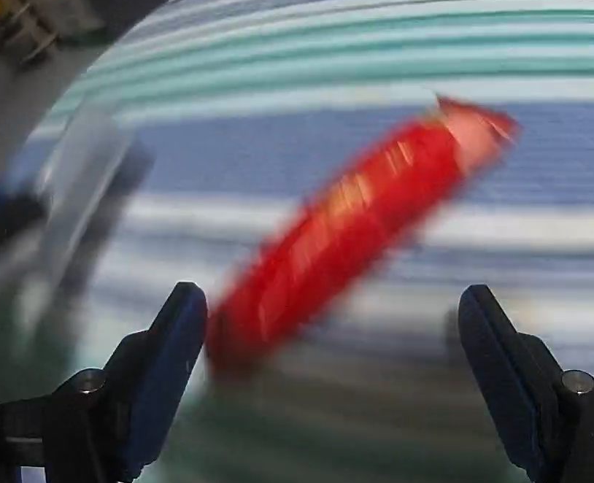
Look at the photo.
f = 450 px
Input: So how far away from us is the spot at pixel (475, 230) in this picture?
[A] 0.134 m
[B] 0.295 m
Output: A
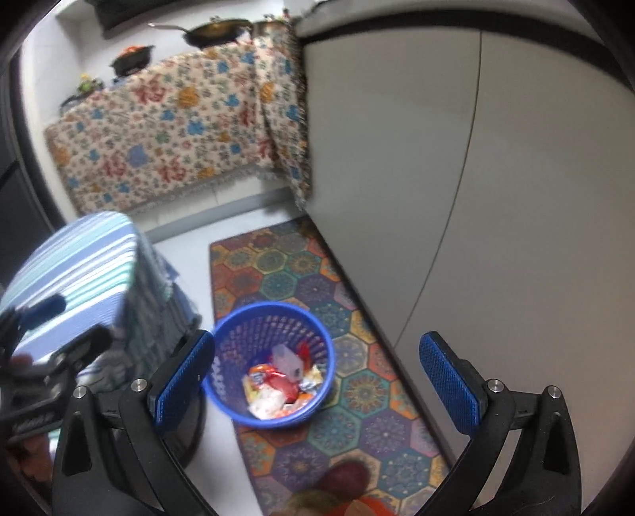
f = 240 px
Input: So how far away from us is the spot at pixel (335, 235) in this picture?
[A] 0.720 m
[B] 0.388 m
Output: A
